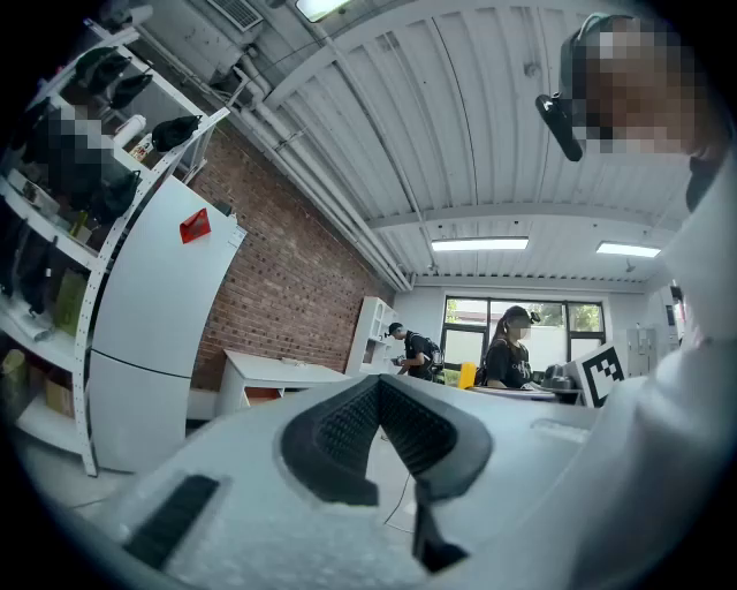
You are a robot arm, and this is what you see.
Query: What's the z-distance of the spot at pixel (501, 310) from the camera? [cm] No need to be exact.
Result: Approximately 306 centimeters.
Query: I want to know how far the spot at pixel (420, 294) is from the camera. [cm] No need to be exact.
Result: Approximately 371 centimeters.
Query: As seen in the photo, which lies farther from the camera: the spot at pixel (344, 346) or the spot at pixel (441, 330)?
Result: The spot at pixel (441, 330).
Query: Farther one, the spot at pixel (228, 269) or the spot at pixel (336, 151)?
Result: The spot at pixel (336, 151).
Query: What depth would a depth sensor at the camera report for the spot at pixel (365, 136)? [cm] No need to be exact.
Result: Approximately 135 centimeters.
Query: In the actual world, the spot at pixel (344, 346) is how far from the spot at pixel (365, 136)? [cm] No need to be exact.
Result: Approximately 265 centimeters.
